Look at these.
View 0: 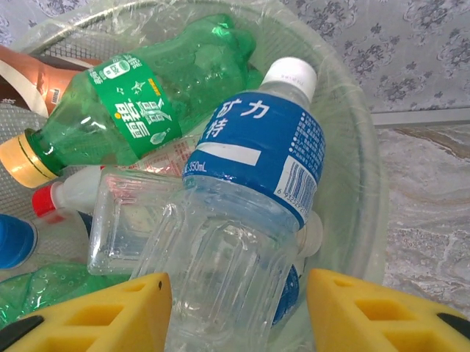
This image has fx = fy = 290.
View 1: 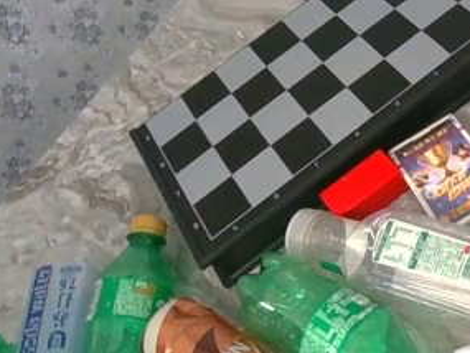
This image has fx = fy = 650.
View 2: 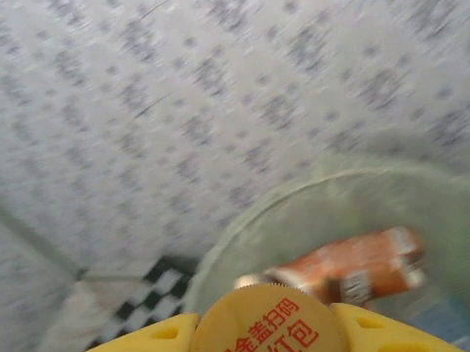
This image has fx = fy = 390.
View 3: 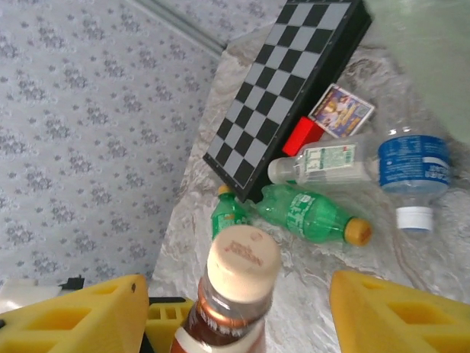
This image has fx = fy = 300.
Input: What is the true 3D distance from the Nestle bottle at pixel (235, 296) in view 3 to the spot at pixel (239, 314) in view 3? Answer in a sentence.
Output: I get 1.2 cm.
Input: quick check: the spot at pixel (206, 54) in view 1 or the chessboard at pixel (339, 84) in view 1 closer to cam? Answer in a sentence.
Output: The chessboard at pixel (339, 84) in view 1 is closest.
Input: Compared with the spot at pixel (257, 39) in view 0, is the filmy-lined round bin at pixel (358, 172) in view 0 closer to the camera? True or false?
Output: true
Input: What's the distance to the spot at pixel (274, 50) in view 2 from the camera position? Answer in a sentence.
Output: I'd estimate 39.2 cm.
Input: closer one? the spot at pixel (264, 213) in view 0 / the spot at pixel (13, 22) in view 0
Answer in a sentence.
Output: The spot at pixel (264, 213) in view 0 is the nearer one.
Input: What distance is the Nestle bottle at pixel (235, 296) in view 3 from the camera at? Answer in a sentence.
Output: I'd say 12.5 cm.
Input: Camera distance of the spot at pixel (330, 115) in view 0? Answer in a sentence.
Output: The spot at pixel (330, 115) in view 0 sits about 16.0 cm away.
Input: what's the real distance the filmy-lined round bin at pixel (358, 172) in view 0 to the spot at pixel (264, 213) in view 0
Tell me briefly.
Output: About 4.5 cm, straight-line.
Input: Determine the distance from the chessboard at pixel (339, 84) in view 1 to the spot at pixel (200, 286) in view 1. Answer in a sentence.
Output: I'd say 20.1 cm.
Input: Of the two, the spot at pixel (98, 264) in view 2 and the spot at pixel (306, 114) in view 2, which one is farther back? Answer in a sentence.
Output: The spot at pixel (98, 264) in view 2 is more distant.
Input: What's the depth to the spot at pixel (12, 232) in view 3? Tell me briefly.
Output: 60.3 cm, roughly.
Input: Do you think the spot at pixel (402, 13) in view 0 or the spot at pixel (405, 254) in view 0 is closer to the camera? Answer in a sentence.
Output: The closer one is the spot at pixel (402, 13) in view 0.
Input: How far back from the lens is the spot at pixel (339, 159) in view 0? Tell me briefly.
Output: Looks like 14.5 cm.
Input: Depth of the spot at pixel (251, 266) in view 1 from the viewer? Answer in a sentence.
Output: It's roughly 52.4 cm from the lens.
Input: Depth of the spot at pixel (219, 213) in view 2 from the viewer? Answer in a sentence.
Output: It's about 62.6 cm away.
